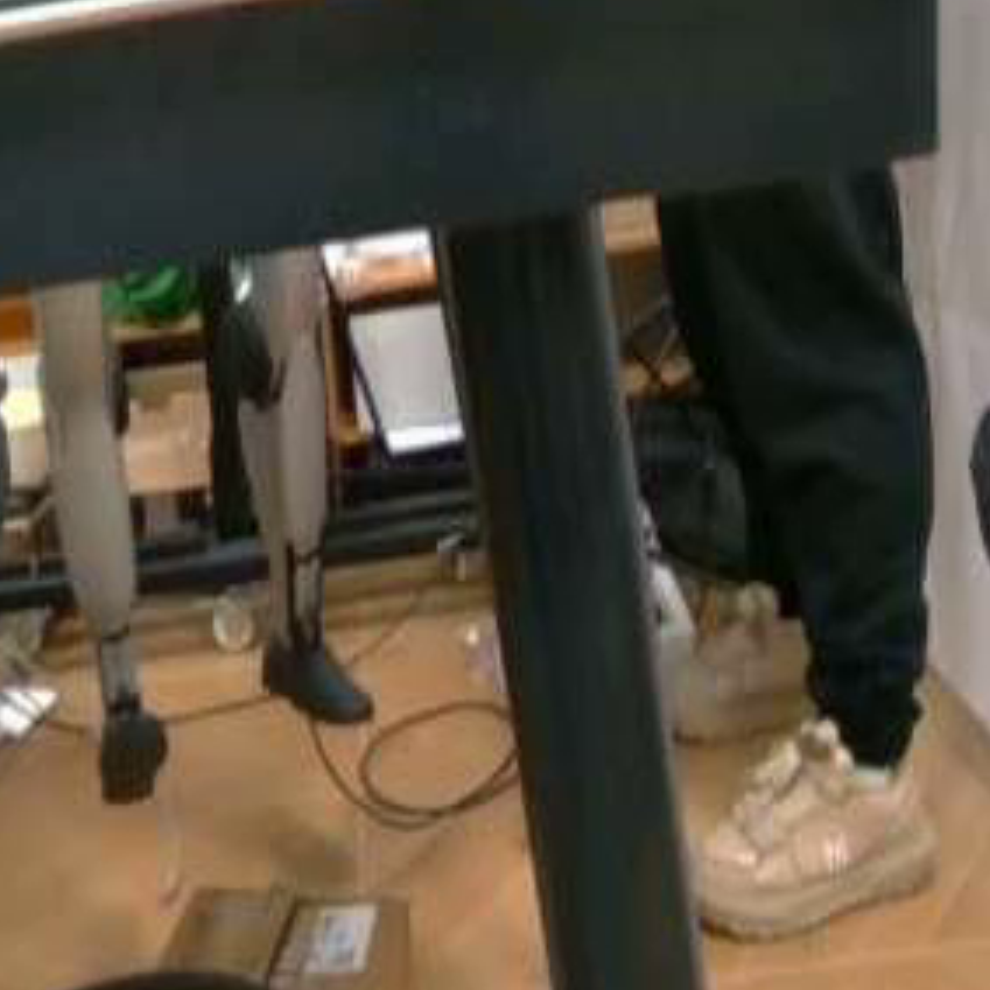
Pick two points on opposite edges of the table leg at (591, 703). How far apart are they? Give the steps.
Physical size ≈ 4.3 cm
Edge pixels: (516, 714), (655, 694)
Size in pixels = sqrt((655 - 516)^2 + (714 - 694)^2) = 140 px
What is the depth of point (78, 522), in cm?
123.3
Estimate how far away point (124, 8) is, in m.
0.23
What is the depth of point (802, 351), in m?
1.21
